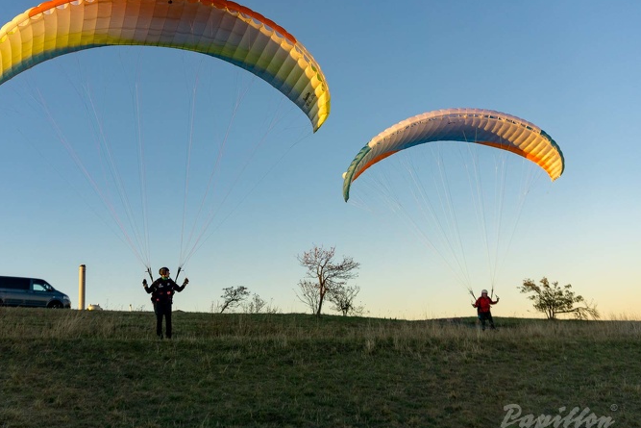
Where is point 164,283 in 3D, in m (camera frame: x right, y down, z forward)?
(-3.79, 1.68, 14.99)

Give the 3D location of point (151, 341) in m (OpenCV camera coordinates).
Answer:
(-3.86, 2.92, 14.08)

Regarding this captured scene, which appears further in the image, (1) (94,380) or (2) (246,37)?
(2) (246,37)

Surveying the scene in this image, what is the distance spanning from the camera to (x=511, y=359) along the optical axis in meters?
14.5

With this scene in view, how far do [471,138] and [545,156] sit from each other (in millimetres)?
2621

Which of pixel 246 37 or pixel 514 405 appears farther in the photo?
pixel 246 37

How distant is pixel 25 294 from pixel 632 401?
2164cm

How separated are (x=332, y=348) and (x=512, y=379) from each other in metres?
4.10

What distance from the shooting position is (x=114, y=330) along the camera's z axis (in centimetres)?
1673

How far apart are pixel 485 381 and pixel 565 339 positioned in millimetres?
5720

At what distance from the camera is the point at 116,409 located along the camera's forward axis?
9.85 meters

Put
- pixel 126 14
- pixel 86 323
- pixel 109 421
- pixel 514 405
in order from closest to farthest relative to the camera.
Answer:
pixel 109 421 < pixel 514 405 < pixel 126 14 < pixel 86 323

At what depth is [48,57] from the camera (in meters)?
13.3

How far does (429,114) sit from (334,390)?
10.8 meters

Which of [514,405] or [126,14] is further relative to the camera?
[126,14]

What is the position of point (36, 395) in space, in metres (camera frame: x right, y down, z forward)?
(-4.68, 2.99, 10.18)

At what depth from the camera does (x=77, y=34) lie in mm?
13017

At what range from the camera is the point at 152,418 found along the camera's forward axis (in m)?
9.54

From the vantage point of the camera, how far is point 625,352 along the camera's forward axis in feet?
51.1

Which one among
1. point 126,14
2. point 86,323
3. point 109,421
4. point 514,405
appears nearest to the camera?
point 109,421

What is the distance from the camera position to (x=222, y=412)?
10001 millimetres

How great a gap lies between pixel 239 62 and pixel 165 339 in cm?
687

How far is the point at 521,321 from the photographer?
83.0 ft
